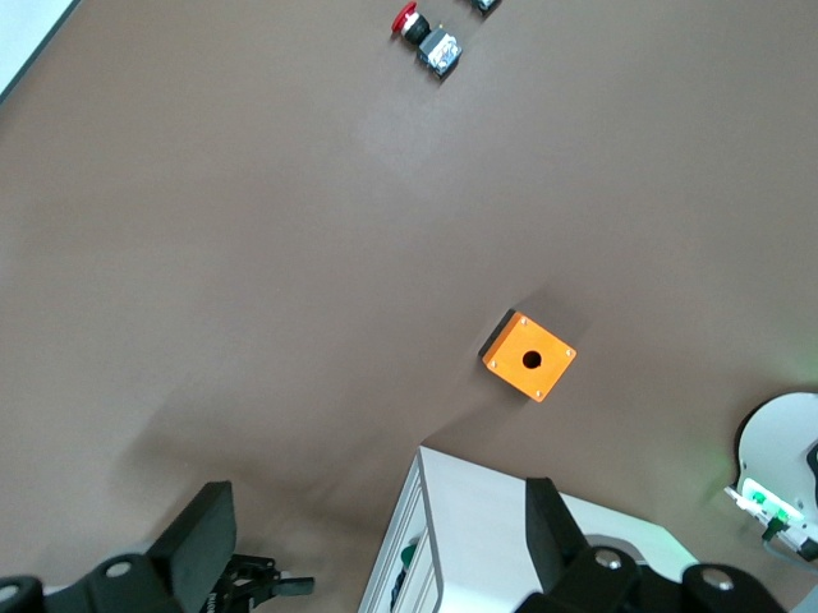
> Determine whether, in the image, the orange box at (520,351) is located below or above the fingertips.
above
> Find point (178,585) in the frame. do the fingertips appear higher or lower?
higher
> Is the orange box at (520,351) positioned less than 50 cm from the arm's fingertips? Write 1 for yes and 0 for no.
1
